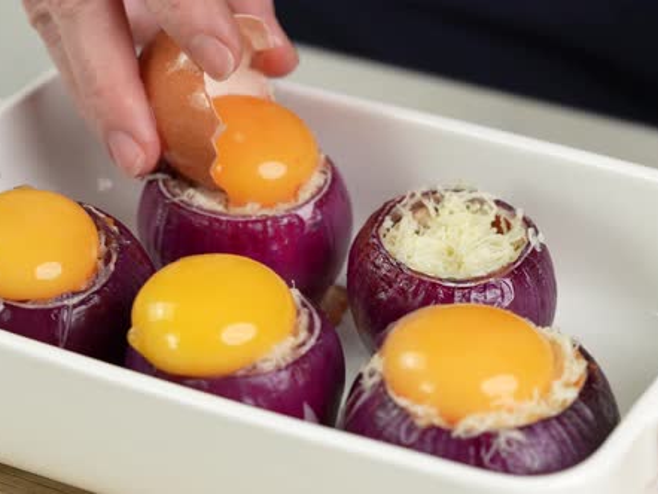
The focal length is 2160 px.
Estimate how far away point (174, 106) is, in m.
0.604
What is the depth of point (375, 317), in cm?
59.6
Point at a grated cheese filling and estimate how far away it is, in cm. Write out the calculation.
Pixel: (511, 411)
Edges: (365, 393), (582, 384)
Apparent size = sqrt((582 - 365)^2 + (393 - 384)^2) = 217 px
Real size ≈ 5.4 cm
Depth = focal length * real size / apparent size = 2160 * 5.4 / 217 = 53.8 cm
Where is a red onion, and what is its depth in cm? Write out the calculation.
Pixel: (493, 447)
Edges: (344, 426), (609, 432)
Apparent size = sqrt((609 - 344)^2 + (432 - 426)^2) = 265 px
Real size ≈ 6.5 cm
Depth = focal length * real size / apparent size = 2160 * 6.5 / 265 = 53.0 cm
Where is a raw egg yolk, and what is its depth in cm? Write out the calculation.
Pixel: (468, 360)
Edges: (381, 356), (557, 365)
Apparent size = sqrt((557 - 381)^2 + (365 - 356)^2) = 176 px
Real size ≈ 4.3 cm
Depth = focal length * real size / apparent size = 2160 * 4.3 / 176 = 52.8 cm
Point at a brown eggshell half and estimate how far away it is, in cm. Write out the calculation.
Pixel: (195, 97)
Edges: (165, 159), (241, 15)
Apparent size = sqrt((241 - 165)^2 + (159 - 15)^2) = 163 px
Real size ≈ 4.6 cm
Depth = focal length * real size / apparent size = 2160 * 4.6 / 163 = 61.0 cm
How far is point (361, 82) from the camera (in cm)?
80.5
